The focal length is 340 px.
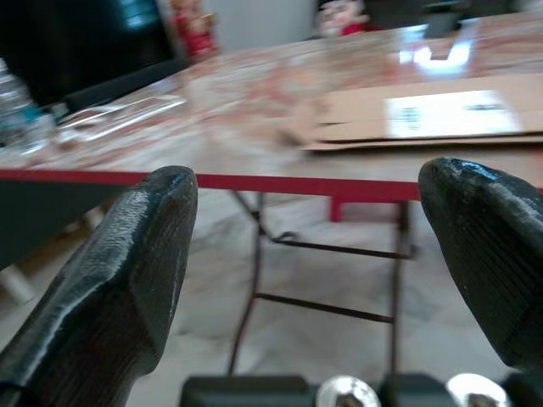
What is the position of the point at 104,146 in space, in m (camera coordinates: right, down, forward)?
(-0.225, -0.071, 0.468)

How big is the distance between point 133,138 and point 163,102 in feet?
0.615

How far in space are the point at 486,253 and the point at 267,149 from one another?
29.7 centimetres

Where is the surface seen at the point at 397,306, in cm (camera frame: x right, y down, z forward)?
(27.9, 23.7, 75.3)

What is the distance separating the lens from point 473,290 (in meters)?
0.077

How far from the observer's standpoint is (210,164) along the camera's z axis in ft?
1.151

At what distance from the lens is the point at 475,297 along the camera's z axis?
0.251 ft

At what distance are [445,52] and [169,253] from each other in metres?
0.674

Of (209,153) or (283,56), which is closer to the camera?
(209,153)

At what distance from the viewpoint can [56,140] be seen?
1.730 feet

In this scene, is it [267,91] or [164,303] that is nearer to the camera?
[164,303]

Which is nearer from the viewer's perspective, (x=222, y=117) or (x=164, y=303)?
(x=164, y=303)

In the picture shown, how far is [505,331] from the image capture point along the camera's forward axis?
68 millimetres

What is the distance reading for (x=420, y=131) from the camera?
0.991 feet

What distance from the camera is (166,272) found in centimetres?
7.2

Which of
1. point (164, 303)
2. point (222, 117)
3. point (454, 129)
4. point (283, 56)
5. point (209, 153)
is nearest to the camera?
point (164, 303)

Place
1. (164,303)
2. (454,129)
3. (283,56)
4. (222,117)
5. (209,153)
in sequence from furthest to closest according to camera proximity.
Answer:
(283,56) → (222,117) → (209,153) → (454,129) → (164,303)

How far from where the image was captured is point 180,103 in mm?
598

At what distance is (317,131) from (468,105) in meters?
0.145

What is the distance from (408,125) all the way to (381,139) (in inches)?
1.27

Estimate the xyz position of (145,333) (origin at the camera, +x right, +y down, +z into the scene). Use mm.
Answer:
(-23, 25, 64)

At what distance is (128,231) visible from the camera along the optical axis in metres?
0.062

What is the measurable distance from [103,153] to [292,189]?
28.2 centimetres
